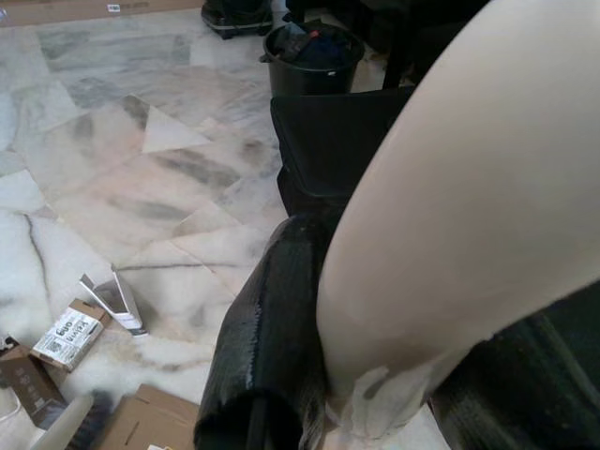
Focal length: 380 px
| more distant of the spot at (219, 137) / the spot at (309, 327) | spot at (219, 137) |
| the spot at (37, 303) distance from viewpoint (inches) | 32 |
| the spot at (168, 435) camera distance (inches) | 26 |
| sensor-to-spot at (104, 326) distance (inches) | 31 |
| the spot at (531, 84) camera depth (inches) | 2 |
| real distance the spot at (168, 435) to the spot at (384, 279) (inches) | 29 |
